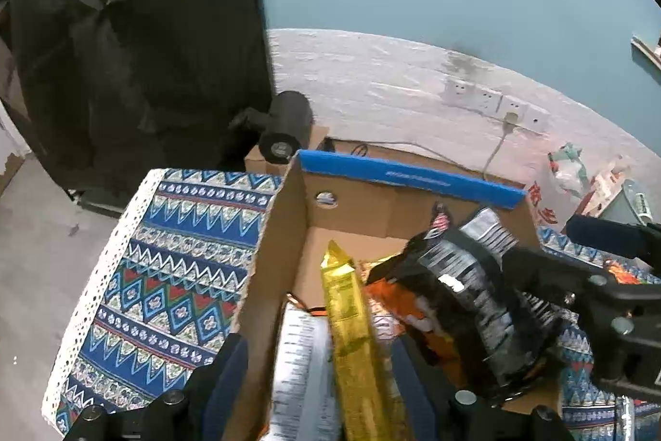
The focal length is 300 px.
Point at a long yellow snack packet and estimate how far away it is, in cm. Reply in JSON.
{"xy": [358, 371], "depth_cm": 20.2}
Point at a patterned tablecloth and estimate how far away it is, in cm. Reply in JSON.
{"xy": [166, 285], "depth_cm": 31.4}
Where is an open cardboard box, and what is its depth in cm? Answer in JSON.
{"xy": [291, 207], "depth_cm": 26.1}
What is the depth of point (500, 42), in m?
0.478
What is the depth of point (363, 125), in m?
0.849
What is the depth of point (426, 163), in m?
0.881
